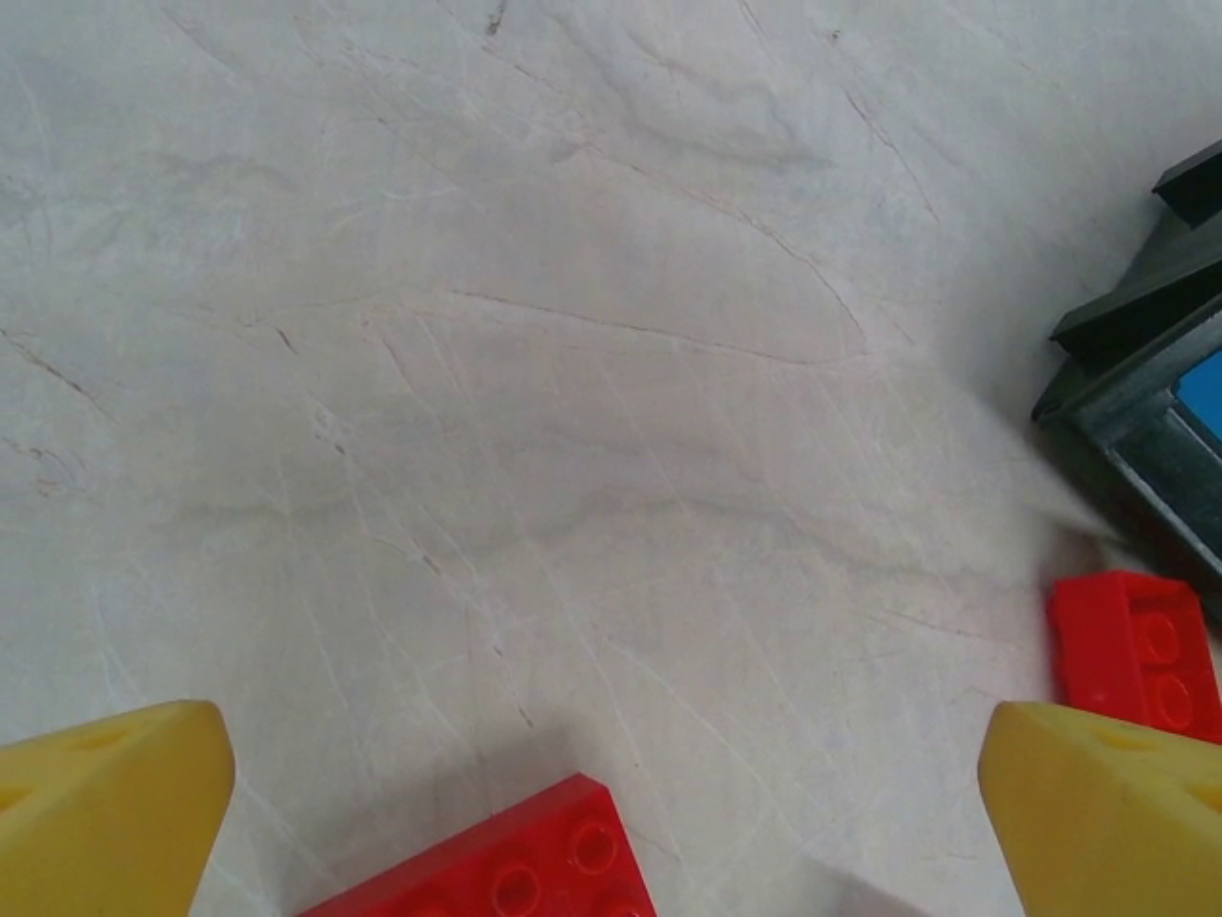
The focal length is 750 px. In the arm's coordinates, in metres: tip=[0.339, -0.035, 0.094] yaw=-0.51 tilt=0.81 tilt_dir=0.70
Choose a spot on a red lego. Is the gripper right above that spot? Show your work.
Red lego: at (548, 858)
Going straight down, the gripper lands at: (482, 720)
Offset right in the picture ≈ 0.009 m
Offset up in the picture ≈ -0.025 m
Picture right, in the arm's axes = (cos(yaw), sin(yaw)) = (cos(-0.51), sin(-0.51)) = (0.873, -0.488)
Picture up, in the arm's axes = (-sin(yaw), cos(yaw)) = (0.488, 0.873)
Move = offset right × picture right + offset up × picture up = 0.009 × (0.873, -0.488) + (-0.025) × (0.488, 0.873) = (-0.004, -0.026) m
Target = tip + move = (0.339, -0.035) + (-0.004, -0.026) = (0.335, -0.061) m
Length of the move = √((-0.004)² + (-0.026)²) = 0.026 m
Lined up (within 0.02 m)? 0.026 ≥ 0.02, so no
